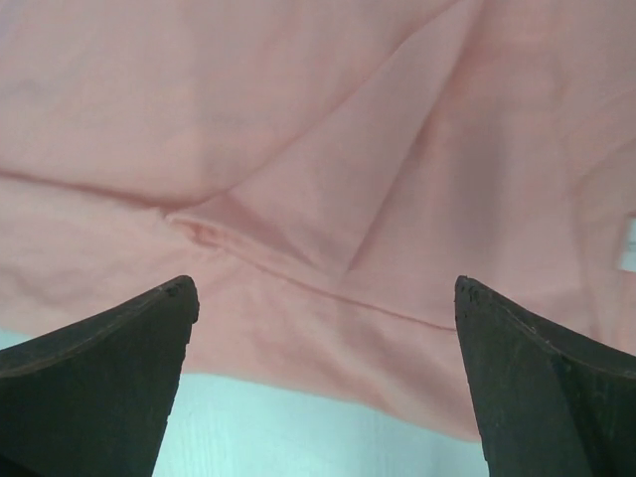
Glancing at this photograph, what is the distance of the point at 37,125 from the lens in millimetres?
259

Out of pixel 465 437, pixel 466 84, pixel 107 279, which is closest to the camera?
pixel 466 84

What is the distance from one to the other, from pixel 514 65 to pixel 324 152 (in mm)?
99

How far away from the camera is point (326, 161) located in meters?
0.222

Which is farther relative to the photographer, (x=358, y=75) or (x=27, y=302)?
(x=27, y=302)

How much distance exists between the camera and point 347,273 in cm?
23.5

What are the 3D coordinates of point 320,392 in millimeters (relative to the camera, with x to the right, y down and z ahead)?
(2, 93, 258)

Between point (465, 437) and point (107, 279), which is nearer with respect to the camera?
point (465, 437)

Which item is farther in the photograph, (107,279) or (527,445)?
(107,279)

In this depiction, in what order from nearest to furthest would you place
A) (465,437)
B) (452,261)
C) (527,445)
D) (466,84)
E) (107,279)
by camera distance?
(527,445) < (466,84) < (452,261) < (465,437) < (107,279)

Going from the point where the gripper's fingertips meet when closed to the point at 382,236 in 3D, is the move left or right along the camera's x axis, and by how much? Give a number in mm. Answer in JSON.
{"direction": "right", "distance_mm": 33}

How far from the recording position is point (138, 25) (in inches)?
9.00

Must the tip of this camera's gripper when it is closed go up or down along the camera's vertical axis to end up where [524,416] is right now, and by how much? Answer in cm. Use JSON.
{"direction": "down", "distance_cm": 2.1}

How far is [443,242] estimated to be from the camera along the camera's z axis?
0.218 metres

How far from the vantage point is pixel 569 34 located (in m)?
0.182

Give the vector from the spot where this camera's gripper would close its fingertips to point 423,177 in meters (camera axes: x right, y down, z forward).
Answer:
(0.052, -0.048, 0.063)

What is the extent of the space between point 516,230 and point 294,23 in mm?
150

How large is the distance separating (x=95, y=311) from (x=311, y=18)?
22.4cm

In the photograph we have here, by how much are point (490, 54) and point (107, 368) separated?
0.639ft

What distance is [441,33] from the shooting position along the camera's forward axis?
0.637 ft

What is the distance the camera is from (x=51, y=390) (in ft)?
0.256

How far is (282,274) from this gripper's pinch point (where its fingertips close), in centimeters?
9.8

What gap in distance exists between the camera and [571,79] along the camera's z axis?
7.32 inches

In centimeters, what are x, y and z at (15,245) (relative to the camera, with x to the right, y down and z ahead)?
(-19.7, 0.5, 28.6)

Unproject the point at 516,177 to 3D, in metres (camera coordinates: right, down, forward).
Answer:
(0.096, -0.030, 0.202)

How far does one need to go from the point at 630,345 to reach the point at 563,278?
49mm

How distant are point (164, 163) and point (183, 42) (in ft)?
0.215
